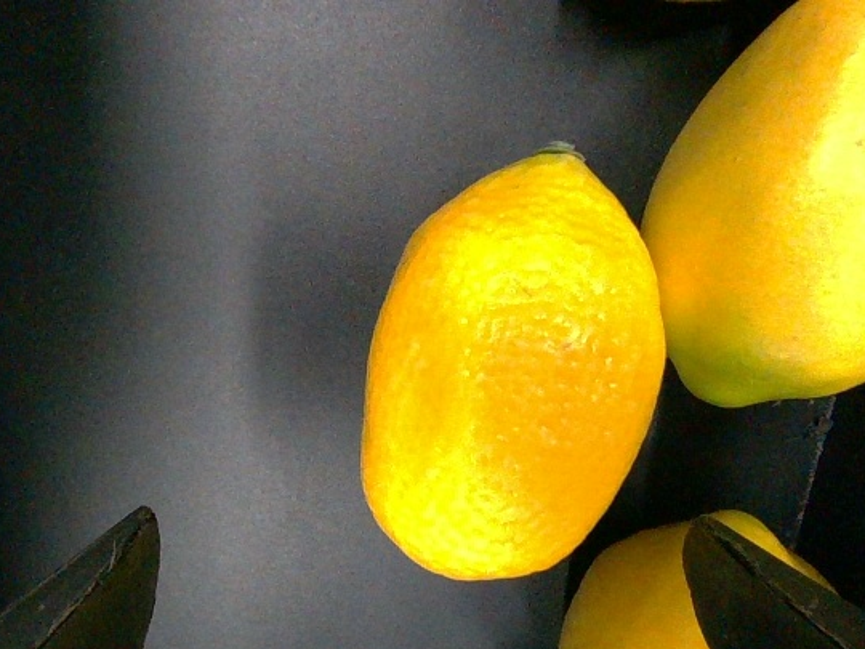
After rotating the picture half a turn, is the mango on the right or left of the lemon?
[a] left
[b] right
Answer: a
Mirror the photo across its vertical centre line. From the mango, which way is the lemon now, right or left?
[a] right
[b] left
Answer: a
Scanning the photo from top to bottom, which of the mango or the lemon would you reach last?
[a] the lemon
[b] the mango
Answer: a
